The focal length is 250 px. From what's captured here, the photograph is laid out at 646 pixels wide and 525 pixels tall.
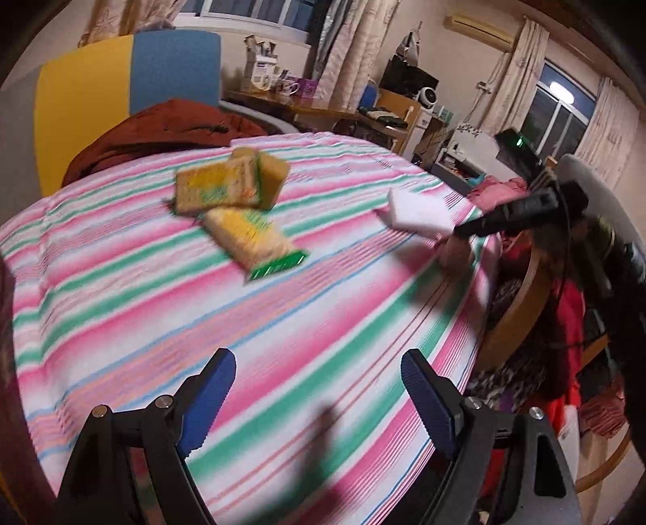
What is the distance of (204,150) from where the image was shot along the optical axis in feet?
1.197

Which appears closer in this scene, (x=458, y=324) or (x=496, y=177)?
(x=458, y=324)

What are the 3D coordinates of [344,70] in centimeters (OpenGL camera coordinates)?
(17.3, 137.4, -116.8)

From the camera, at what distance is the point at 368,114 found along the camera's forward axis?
4.684ft

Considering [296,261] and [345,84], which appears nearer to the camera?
[296,261]

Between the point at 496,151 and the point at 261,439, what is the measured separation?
3.045 meters

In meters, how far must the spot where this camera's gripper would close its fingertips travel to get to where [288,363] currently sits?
0.040

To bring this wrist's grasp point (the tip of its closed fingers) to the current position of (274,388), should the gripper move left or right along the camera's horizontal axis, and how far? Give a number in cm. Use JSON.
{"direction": "left", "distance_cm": 2.7}

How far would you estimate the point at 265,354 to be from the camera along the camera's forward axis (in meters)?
0.159

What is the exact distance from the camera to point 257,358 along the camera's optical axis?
0.156 meters

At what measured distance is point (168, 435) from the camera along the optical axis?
0.187 ft

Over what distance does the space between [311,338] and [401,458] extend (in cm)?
11.0

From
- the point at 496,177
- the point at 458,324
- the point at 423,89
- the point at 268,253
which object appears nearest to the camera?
the point at 268,253

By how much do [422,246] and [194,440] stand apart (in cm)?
33.1

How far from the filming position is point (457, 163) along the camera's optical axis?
2.150 m

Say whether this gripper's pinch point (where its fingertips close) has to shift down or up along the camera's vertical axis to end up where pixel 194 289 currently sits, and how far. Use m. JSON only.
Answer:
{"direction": "up", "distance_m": 0.029}

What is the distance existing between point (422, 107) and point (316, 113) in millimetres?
1370

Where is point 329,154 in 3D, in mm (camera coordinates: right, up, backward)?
(26, 275, -488)

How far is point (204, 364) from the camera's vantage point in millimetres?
141

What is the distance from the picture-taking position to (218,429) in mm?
116

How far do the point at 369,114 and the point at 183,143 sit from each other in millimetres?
1542

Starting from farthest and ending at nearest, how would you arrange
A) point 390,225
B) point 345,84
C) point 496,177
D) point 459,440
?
point 496,177 > point 345,84 > point 390,225 > point 459,440

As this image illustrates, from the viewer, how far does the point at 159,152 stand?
327 mm

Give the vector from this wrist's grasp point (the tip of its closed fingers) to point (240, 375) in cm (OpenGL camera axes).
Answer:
(-4.9, -2.5, -1.3)

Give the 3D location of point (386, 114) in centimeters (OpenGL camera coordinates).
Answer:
(51.8, 126.3, -151.3)

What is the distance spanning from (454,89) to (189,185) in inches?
123.02
